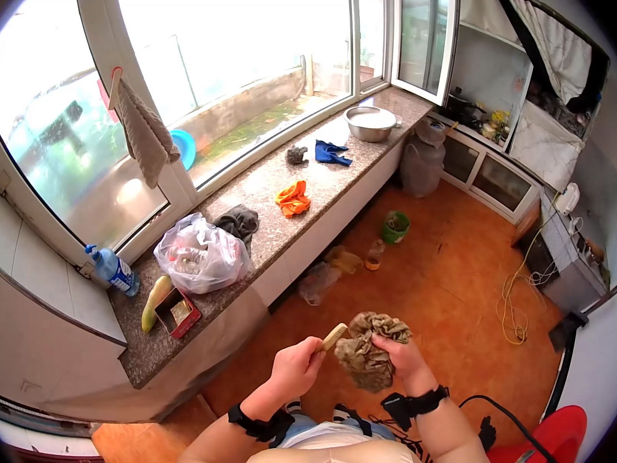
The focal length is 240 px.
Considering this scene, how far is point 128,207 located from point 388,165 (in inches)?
87.73

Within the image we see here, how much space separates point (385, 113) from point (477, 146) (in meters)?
1.070

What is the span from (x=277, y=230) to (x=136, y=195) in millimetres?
1662

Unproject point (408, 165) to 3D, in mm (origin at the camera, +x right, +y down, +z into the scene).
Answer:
(747, -491, 1606)

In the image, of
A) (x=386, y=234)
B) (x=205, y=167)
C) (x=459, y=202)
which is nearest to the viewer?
(x=386, y=234)

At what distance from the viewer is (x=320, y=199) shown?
0.880m

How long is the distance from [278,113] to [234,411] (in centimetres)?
329.0

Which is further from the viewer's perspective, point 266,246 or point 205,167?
point 205,167

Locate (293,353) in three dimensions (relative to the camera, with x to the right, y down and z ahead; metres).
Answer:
(-0.022, 0.189, 0.334)

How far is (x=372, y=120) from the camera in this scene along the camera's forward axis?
1050 millimetres

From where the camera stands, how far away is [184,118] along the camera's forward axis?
2119 mm

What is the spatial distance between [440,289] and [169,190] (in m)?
1.625

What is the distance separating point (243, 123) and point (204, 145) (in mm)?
556

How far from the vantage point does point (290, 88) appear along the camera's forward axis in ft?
9.718

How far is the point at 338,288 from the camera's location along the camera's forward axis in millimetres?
1396

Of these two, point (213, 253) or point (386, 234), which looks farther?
point (386, 234)

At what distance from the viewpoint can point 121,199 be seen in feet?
5.316

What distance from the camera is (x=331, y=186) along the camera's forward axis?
0.915 m

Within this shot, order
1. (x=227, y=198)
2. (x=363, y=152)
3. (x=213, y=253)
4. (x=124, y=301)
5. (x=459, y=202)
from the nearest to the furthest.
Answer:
(x=213, y=253) → (x=124, y=301) → (x=227, y=198) → (x=363, y=152) → (x=459, y=202)

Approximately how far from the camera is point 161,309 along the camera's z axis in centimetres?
60.6

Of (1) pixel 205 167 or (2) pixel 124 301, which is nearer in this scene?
(2) pixel 124 301

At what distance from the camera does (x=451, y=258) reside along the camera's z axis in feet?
4.921

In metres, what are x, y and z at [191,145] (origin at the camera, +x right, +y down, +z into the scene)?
(-1.247, -0.927, 2.190)
